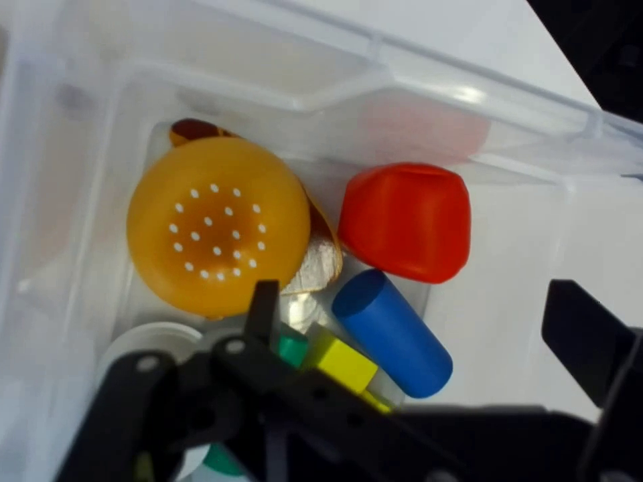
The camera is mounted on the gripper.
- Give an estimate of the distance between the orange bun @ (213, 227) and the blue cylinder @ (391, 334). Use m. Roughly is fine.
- 0.09m.
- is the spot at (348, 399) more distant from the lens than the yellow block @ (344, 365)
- No.
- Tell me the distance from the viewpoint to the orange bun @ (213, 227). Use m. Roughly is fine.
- 0.18m.
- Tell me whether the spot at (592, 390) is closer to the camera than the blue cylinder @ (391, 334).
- Yes.
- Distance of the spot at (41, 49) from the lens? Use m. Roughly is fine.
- 0.09m.
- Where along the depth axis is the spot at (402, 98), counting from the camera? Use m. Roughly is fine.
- 0.12m.
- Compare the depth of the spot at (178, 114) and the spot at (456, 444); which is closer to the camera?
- The spot at (456, 444).
